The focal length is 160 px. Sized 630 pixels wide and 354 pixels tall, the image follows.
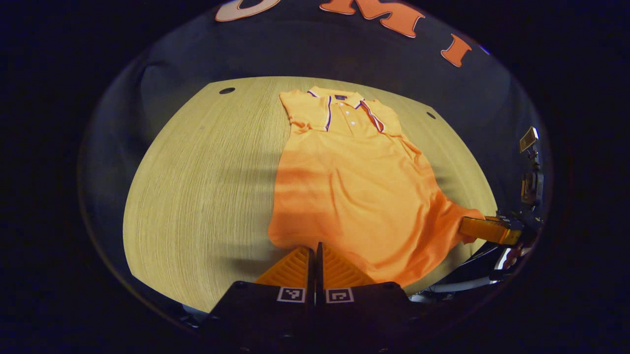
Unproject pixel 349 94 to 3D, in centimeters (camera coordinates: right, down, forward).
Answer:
(11.8, -33.0, 45.4)

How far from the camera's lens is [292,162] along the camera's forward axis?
25.7 cm

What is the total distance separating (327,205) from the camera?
0.721 ft

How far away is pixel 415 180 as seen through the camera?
0.868 feet

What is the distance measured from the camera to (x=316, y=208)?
8.52 inches

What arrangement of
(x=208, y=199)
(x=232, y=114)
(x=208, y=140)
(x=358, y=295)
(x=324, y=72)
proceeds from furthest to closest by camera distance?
1. (x=324, y=72)
2. (x=232, y=114)
3. (x=208, y=140)
4. (x=208, y=199)
5. (x=358, y=295)

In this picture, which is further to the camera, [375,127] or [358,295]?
[375,127]

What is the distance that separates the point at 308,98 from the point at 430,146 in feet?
1.275

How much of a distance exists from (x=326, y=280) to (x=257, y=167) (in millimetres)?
215

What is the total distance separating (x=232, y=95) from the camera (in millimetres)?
394

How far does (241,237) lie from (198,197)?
10.6 cm

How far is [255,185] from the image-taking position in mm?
228

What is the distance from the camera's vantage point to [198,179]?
0.217 meters

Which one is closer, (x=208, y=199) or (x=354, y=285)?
(x=354, y=285)

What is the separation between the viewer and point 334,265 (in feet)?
0.340

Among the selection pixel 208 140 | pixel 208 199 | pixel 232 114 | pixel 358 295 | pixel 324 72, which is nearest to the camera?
pixel 358 295

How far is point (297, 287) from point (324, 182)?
0.184 meters

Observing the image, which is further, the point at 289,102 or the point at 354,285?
the point at 289,102

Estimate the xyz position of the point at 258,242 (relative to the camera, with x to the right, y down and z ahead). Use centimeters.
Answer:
(-7.3, 9.2, 18.1)

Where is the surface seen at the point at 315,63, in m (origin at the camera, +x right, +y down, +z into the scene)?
(0.003, -0.519, 0.459)

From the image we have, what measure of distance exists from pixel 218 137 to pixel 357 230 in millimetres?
328

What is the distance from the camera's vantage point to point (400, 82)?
0.509 metres

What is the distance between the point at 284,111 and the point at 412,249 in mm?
419
